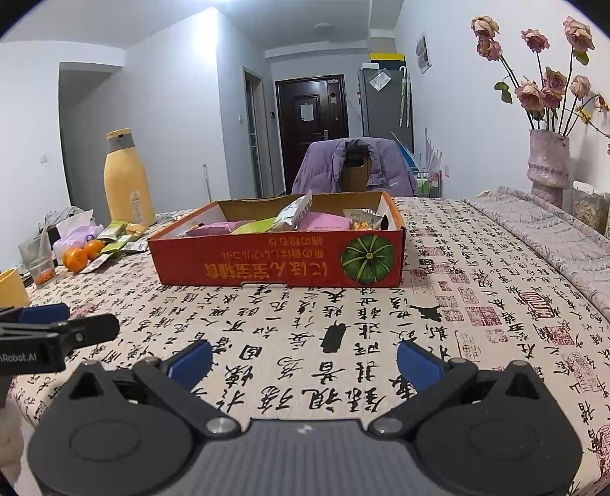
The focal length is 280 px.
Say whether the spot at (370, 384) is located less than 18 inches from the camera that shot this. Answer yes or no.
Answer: Yes
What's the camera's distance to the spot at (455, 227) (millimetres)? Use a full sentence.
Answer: The z-distance from the camera to the spot at (455, 227) is 500 millimetres.
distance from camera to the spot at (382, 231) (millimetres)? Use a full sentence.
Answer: In camera coordinates, the spot at (382, 231) has a depth of 287 millimetres.
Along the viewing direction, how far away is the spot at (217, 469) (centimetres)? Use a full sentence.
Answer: The spot at (217, 469) lies at roughly 4.2 centimetres from the camera.
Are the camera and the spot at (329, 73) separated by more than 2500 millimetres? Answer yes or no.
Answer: Yes
